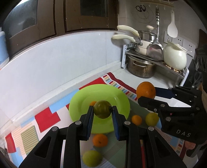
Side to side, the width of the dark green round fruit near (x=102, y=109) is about 23 millimeters.
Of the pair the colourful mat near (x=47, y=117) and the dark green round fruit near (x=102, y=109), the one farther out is the colourful mat.
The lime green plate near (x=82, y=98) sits 312 millimeters from the camera.
